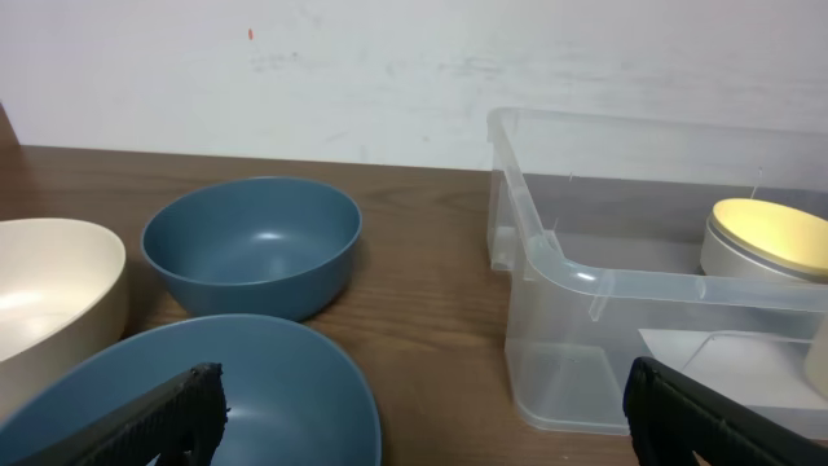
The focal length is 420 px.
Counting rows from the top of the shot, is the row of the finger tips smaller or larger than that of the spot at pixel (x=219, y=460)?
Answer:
smaller
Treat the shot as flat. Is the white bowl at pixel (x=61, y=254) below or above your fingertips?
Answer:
above
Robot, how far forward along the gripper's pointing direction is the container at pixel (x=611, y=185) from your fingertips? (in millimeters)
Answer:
about 348 mm
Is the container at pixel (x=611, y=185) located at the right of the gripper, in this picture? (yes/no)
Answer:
yes
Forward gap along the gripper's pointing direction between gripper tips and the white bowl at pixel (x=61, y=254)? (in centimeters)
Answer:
about 22 cm
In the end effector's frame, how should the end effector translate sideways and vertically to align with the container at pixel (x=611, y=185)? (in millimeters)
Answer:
right 204 mm and down 76 mm
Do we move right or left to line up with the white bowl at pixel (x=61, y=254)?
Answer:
left
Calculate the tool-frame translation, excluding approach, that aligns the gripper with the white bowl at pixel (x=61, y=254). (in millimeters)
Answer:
left 285 mm and down 89 mm
